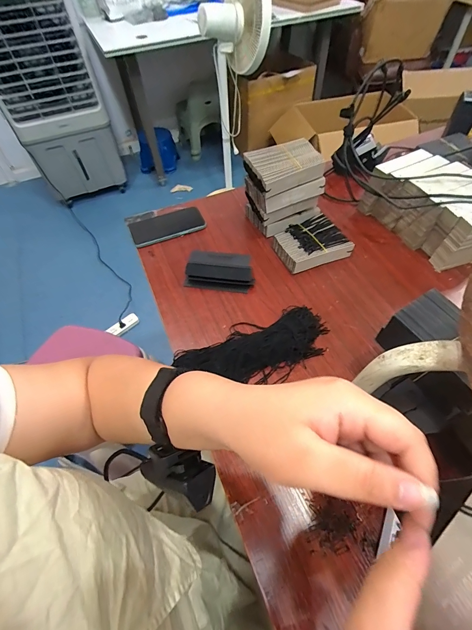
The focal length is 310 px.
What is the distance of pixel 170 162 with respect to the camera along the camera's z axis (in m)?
2.14

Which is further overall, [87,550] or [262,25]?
[262,25]

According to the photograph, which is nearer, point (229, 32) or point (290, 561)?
point (290, 561)

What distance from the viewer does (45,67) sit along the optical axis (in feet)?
5.02

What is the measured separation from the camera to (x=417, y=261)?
0.62 meters

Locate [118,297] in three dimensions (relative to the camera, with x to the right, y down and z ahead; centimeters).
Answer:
(-82.6, -12.0, 215.4)

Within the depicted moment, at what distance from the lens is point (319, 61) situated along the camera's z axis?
185.4cm

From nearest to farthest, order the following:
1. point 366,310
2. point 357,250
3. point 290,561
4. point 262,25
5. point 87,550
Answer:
point 87,550 < point 290,561 < point 366,310 < point 357,250 < point 262,25

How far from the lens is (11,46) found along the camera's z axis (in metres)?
1.44

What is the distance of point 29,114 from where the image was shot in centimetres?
167.6

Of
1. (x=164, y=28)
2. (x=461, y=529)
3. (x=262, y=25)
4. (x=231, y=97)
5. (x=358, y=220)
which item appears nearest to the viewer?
(x=461, y=529)

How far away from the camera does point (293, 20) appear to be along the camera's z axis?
5.365 feet

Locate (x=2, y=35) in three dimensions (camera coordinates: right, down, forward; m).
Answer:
(-1.080, -1.295, 1.421)

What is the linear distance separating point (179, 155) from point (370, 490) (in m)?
2.44

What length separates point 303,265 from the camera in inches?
23.14

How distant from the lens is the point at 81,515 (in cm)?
22.1

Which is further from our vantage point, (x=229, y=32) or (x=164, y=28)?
(x=164, y=28)

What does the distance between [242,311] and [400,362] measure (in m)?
0.35

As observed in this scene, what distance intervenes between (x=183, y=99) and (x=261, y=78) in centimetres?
54.4

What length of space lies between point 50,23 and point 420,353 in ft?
6.69

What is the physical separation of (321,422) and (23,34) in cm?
213.0

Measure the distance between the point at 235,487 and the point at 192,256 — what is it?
42.8cm

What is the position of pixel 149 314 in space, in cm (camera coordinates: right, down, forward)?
(-40.6, -0.5, 143.9)
